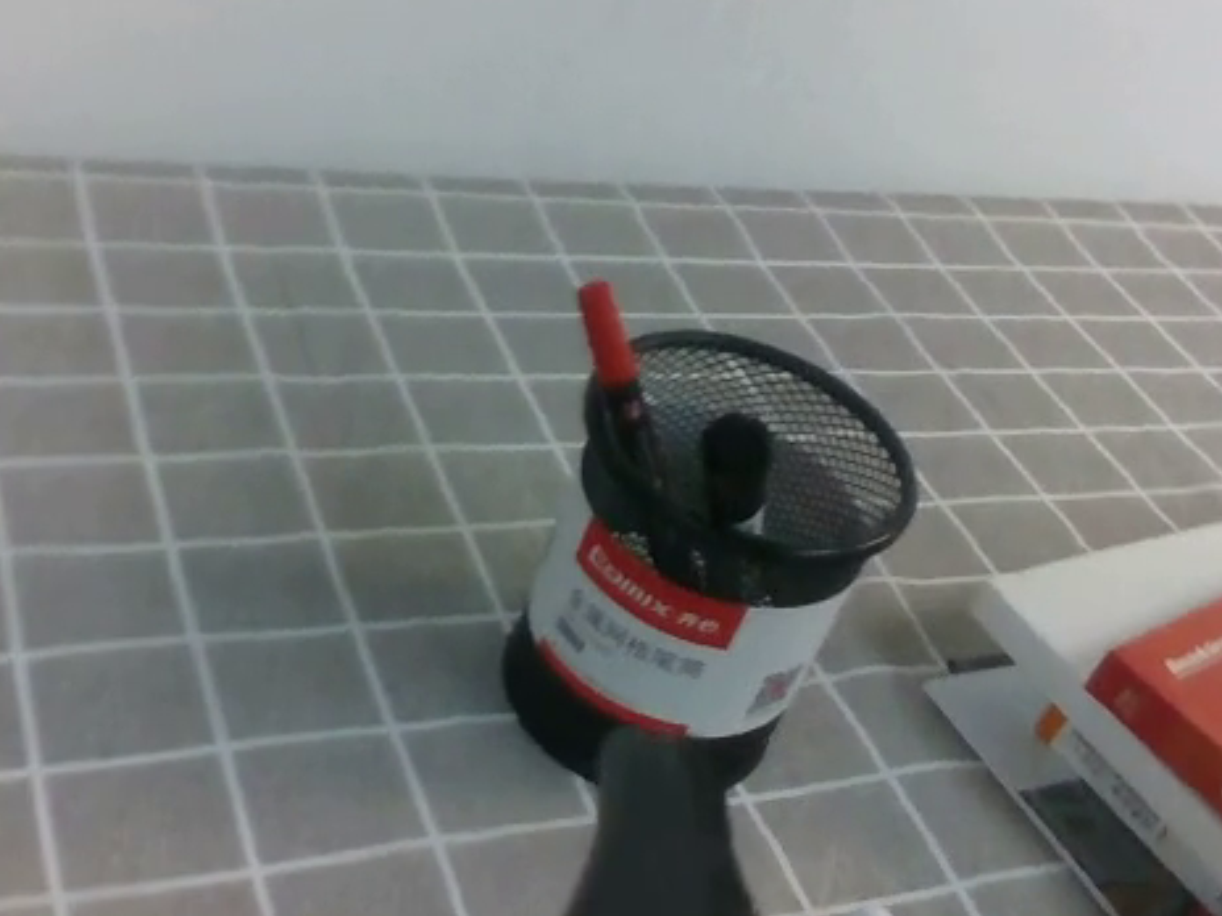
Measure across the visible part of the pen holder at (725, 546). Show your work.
Actual size ≈ 7.9 cm
Edges: (558, 522), (852, 584)
Size in the image = √((852 - 558)² + (584 - 522)²) = 300 px
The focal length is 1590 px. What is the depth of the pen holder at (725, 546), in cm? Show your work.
Distance = focal length · actual size / size in the image = 1590 · 7.9 / 300 = 41.9 cm
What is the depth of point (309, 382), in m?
0.56
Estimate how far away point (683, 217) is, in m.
0.70
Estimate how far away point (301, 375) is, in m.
0.56
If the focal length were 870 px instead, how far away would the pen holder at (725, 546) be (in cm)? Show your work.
Distance = focal length · actual size / size in the image = 870 · 7.9 / 300 = 22.9 cm
